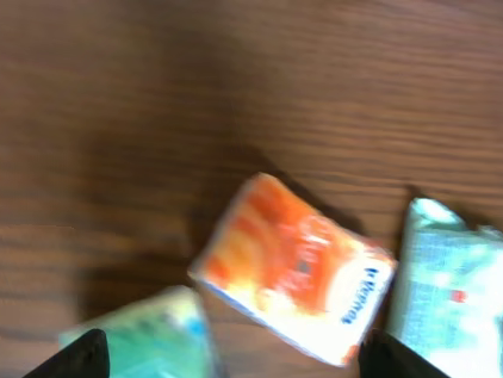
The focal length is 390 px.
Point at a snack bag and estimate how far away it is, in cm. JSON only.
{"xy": [299, 273], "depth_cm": 16.5}
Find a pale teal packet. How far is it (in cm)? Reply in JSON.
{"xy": [474, 279], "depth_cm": 17.8}
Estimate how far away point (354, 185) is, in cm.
20.7
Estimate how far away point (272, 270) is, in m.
0.163
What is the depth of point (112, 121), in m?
0.183
